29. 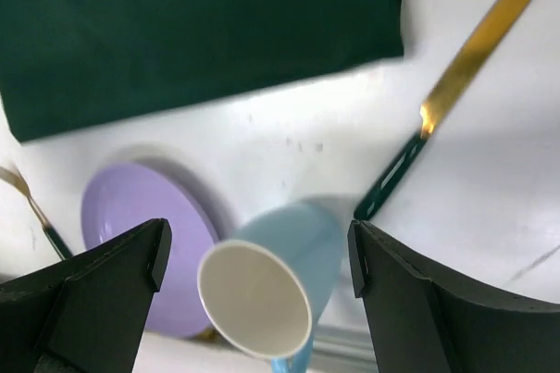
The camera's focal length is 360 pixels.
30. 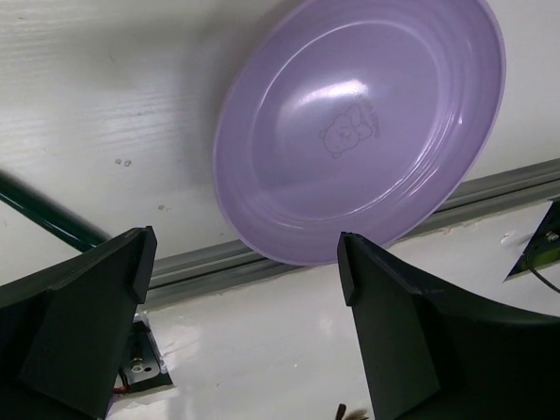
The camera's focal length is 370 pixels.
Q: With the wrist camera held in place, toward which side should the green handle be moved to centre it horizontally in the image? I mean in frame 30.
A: Right
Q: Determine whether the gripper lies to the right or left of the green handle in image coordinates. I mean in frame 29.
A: Left
